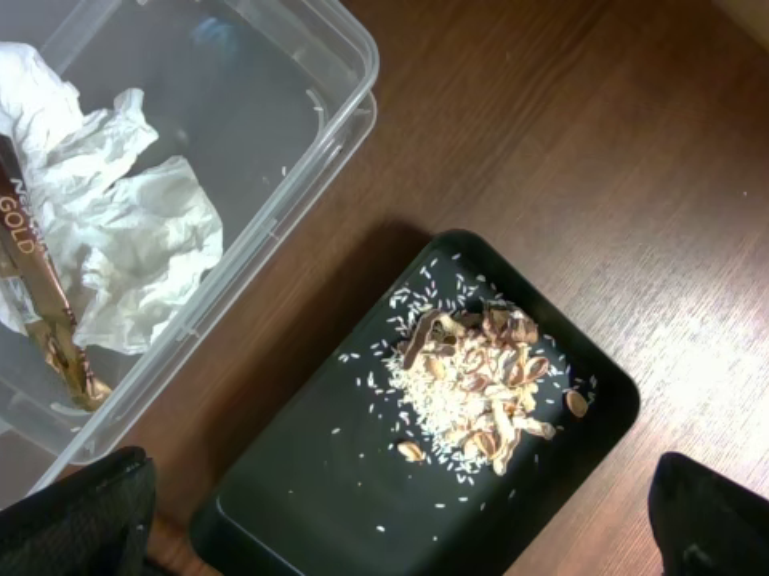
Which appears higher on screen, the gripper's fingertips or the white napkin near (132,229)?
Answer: The white napkin near (132,229).
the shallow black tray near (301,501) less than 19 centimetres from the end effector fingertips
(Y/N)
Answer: N.
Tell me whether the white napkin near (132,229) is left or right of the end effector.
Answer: Left.
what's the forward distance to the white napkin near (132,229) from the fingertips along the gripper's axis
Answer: 0.237 metres.
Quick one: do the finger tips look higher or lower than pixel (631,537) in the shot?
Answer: Higher.
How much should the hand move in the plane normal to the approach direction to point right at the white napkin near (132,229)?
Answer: Left: 0.169 metres and down: 0.031 metres.
